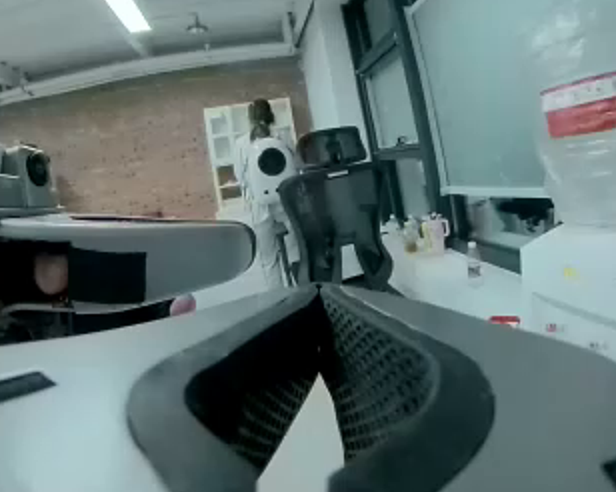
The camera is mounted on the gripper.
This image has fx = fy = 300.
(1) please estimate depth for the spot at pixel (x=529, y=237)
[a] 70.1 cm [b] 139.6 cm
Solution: [b]
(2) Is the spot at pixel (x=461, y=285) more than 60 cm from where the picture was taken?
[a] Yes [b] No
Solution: [a]
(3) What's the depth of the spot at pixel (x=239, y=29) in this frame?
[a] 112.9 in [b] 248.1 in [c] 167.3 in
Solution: [a]
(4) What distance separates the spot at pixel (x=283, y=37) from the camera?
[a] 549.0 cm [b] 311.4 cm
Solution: [b]
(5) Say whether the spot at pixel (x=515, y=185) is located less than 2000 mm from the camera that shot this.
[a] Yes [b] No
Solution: [a]
